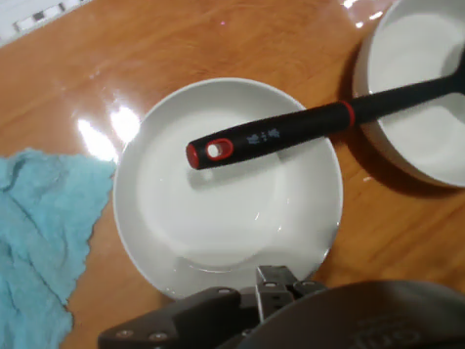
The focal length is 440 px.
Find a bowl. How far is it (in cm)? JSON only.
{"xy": [212, 222], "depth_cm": 41.4}
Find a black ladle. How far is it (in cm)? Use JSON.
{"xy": [257, 138], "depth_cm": 30.5}
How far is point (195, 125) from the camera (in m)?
0.399
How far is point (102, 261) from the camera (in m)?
0.413
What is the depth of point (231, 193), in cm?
41.7
